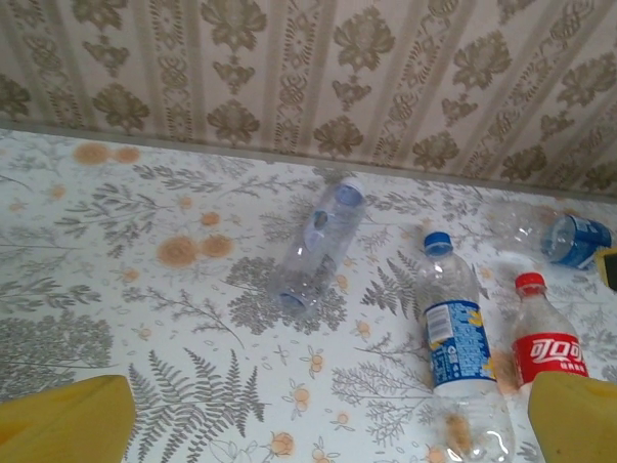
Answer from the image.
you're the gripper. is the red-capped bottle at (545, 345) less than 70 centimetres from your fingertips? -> Yes.
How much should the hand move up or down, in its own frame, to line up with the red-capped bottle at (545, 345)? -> 17.7 centimetres down.
